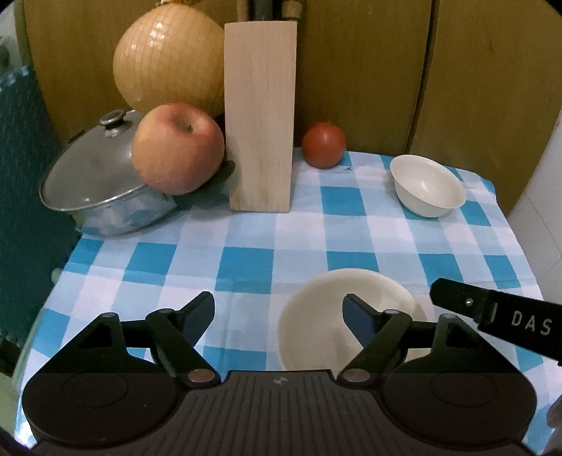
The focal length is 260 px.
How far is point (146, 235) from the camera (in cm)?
27.1
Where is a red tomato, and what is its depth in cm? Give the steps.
Pixel: (323, 144)
Edge pixels: (302, 137), (344, 154)
Span in pixels = √((344 − 302)² + (154 − 137)²) = 45 px
Actual span ≈ 6.2 cm
Distance from the camera = focal length × actual span / span in pixels = 260 × 6.2 / 45 = 35.8 cm
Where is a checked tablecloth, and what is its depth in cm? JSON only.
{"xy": [246, 239], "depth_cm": 27.1}
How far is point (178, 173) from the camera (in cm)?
18.1
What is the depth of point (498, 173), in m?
0.385
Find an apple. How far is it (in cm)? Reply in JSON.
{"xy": [177, 147], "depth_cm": 16.9}
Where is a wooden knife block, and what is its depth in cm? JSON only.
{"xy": [260, 116], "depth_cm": 24.2}
